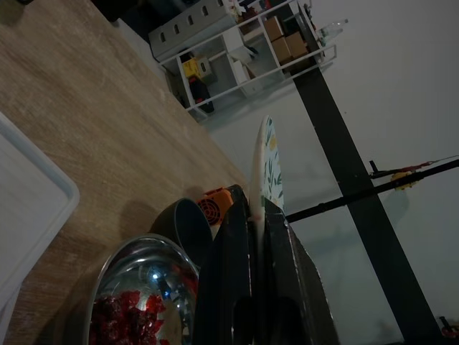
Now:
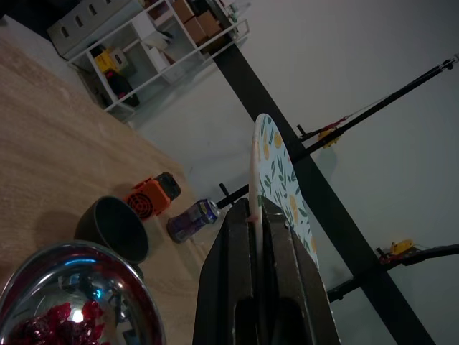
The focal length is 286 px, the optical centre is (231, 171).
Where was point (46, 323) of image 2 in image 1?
[120, 305]
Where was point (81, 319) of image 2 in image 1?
[145, 309]
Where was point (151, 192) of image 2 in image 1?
[221, 202]
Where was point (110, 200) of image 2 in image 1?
[188, 202]
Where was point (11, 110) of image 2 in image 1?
[121, 103]
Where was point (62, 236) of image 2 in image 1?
[140, 226]
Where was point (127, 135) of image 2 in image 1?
[205, 141]
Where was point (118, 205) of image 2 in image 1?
[194, 208]
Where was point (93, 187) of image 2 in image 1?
[171, 185]
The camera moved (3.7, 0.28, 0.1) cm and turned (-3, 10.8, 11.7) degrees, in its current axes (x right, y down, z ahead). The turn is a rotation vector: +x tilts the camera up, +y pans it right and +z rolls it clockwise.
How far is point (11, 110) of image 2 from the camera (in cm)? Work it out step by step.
In image 1: (121, 103)
Lens distortion: too large to triangulate
Depth by eye ≈ 38.8 cm
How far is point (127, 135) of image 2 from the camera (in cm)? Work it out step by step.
In image 1: (205, 141)
Lens distortion: small
Without the rotation = (205, 141) rotated by (3, -10.8, -11.7) degrees = (142, 136)
Parallax in x = 142 - 127 = 15 px
Pixels from centre = 142 - 231 = -89 px
Depth = (focal length * move right - pixels from centre * move ahead) / parallax = (286 * 3.7 - (-89) * 0.1) / 15 = (1058.2 - (-8.9)) / 15 = 1067.1 / 15 = 71.1 cm
